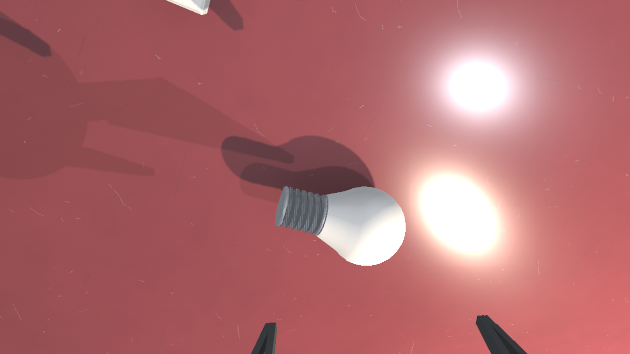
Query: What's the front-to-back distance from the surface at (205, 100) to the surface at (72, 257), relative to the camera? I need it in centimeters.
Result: Around 4.1 cm deeper.
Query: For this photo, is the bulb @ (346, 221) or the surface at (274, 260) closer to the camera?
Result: Going with the bulb @ (346, 221).
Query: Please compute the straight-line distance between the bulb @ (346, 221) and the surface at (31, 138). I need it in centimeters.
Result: Around 18.8 cm, point to point.
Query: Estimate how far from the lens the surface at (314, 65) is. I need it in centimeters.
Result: 19.6 cm, roughly.
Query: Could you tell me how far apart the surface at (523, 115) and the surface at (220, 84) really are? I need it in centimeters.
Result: The distance is about 19.1 cm.
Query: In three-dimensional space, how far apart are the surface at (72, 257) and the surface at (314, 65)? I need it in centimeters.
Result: About 21.1 cm, straight-line.
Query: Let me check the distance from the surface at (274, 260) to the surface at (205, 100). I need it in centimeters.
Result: Estimated: 12.7 cm.
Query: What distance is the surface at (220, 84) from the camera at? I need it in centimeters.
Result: The depth is 19.5 cm.
